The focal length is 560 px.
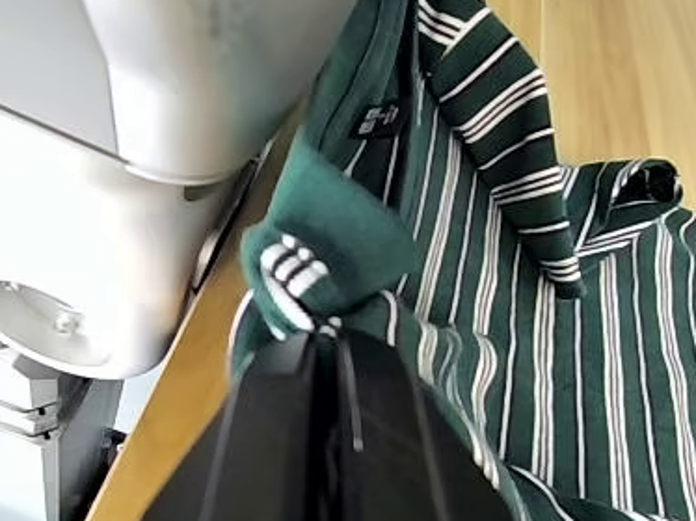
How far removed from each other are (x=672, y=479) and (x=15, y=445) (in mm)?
321

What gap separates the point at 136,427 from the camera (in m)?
0.15

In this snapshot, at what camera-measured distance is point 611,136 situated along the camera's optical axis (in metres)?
0.40

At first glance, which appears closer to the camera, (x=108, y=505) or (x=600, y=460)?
(x=108, y=505)

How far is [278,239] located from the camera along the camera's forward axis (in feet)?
0.35

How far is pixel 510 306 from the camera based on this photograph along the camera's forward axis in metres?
0.25

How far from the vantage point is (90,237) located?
166mm

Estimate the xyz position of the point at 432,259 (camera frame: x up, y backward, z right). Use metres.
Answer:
(0.000, -0.233, 0.034)

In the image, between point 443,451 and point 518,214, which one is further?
point 518,214

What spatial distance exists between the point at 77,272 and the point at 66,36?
10.4 centimetres

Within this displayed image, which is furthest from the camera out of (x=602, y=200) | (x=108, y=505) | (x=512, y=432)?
(x=602, y=200)

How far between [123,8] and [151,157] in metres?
0.03

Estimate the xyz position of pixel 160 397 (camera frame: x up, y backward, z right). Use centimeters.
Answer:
(-4.1, -16.0, -5.5)

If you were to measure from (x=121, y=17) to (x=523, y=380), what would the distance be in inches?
7.74

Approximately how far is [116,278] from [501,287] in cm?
15.8

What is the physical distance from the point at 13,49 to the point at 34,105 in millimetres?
12

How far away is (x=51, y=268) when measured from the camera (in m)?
0.17

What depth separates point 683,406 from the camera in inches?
10.20

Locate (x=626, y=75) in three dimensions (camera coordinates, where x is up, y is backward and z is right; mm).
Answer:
(135, -458, 202)

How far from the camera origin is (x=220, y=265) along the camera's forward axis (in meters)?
0.19

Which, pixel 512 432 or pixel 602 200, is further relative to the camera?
pixel 602 200

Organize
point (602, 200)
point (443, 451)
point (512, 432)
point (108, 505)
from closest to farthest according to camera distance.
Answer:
point (443, 451) → point (108, 505) → point (512, 432) → point (602, 200)

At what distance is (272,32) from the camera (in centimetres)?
9.7
